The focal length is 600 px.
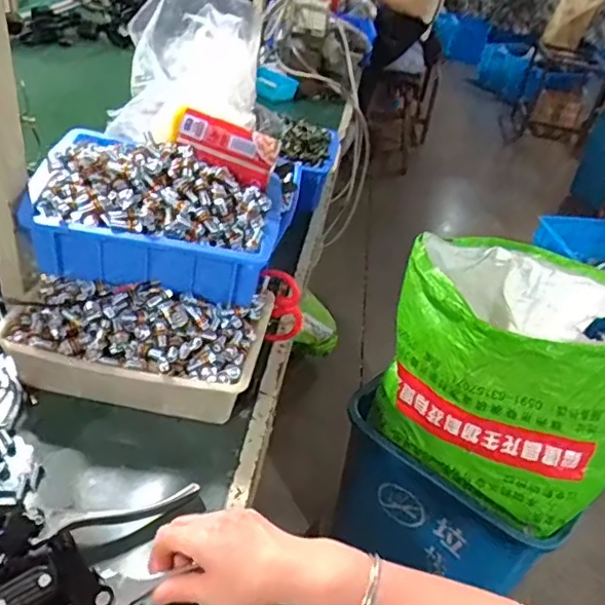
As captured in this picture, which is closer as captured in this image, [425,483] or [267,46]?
[425,483]

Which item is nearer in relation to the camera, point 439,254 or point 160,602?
point 160,602

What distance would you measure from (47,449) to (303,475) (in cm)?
100.4

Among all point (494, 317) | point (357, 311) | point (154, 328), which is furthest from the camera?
point (357, 311)

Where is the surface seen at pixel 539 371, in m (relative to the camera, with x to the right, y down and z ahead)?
(0.325, 0.094, 0.805)

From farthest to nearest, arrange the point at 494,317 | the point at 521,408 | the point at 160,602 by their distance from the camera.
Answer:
the point at 494,317 > the point at 521,408 > the point at 160,602

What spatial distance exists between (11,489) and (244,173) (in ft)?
1.25

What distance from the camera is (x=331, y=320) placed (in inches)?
66.40

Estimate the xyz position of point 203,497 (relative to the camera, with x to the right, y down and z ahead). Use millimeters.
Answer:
(-93, 184, 557)

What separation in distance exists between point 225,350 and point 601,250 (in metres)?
2.45

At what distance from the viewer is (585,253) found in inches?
102.00

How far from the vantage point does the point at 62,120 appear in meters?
1.21

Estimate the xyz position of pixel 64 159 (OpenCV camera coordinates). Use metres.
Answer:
(-0.244, -0.146, 0.624)

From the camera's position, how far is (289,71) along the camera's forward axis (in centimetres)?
166.1

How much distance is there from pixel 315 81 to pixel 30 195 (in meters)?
1.18

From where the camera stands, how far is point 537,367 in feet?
2.63

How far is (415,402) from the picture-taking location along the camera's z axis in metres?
0.92

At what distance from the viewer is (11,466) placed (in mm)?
543

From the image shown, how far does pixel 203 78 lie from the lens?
0.77 m

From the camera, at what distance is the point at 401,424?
967mm

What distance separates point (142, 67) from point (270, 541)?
1.992 ft

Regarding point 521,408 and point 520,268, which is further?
point 520,268

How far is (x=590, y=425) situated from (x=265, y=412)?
49.6 cm
